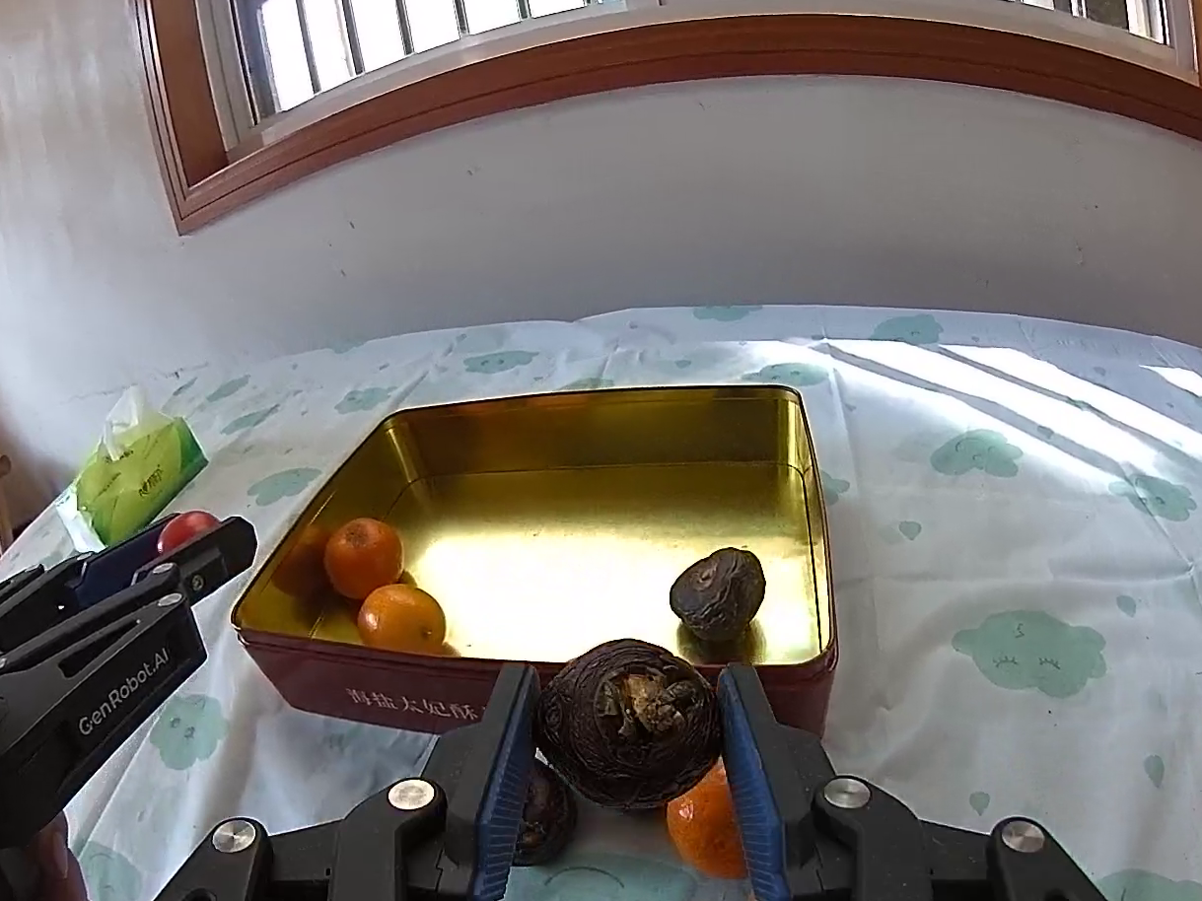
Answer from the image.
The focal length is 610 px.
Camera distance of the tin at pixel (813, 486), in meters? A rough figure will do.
It's about 0.23 m away.
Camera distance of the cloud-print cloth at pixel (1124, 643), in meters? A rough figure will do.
It's about 0.19 m away.
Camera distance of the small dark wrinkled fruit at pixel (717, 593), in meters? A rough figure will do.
It's about 0.22 m away.
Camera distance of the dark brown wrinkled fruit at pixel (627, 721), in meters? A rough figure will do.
It's about 0.11 m away.
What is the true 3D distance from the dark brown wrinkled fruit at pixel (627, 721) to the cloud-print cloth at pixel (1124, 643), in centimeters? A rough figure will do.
23 cm or so.
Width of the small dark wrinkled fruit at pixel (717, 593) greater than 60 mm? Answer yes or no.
no
